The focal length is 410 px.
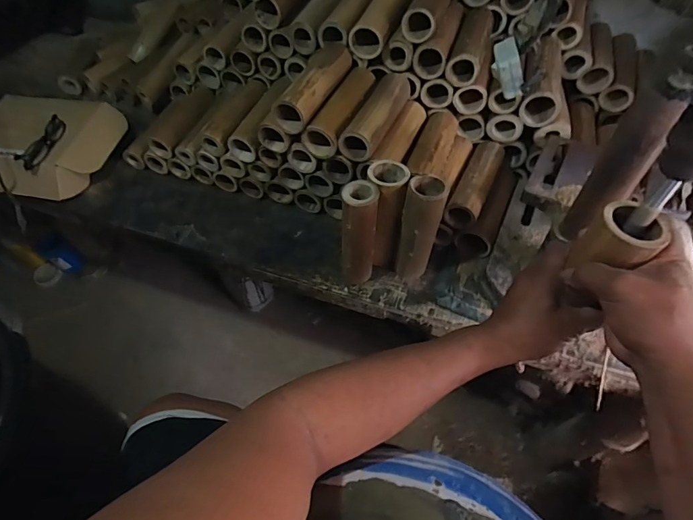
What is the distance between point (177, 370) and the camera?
4.032ft

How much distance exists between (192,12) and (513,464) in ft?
4.216

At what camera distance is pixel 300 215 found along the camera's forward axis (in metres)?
0.772

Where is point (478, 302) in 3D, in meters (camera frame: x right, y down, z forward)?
(0.195, 0.063, 0.642)

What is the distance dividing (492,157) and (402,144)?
165 mm

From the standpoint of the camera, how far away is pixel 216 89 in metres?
0.850

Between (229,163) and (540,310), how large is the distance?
0.562 m

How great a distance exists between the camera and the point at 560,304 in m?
0.442

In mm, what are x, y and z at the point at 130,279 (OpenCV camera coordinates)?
(-753, 67, 1373)

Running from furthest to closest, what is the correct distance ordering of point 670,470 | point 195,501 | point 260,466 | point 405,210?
point 405,210, point 670,470, point 260,466, point 195,501

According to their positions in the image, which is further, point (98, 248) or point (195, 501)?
point (98, 248)

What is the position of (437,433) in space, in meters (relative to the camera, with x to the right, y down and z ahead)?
(0.221, 0.427, 1.046)

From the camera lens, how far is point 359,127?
2.003ft

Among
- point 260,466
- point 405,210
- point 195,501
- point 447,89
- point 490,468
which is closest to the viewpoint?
point 195,501

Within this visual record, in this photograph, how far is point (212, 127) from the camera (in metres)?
0.721

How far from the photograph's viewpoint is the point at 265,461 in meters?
0.292

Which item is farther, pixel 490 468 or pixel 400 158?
pixel 490 468

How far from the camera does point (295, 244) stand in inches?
28.81

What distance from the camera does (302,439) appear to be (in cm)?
34.4

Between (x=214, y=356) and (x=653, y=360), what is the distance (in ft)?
3.605

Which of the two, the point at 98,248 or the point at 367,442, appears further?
the point at 98,248

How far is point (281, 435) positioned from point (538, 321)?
0.897 feet

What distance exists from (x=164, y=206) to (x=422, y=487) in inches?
26.79
